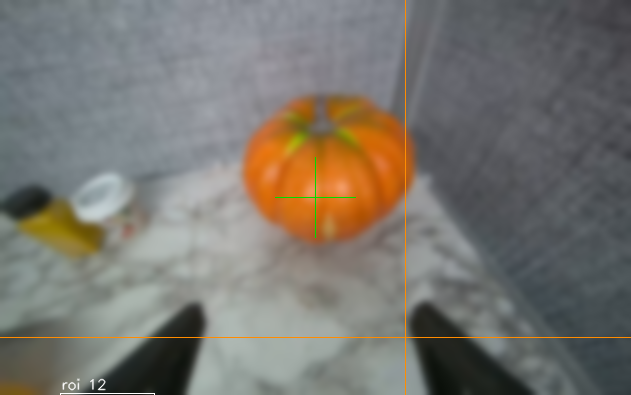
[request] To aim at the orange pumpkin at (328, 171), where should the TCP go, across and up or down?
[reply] Right by 18 mm, up by 7 mm
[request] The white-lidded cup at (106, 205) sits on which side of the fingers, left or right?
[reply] Left
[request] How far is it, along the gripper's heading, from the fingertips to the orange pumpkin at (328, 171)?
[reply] 147 mm
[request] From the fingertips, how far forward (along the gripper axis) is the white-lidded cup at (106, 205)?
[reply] 192 mm
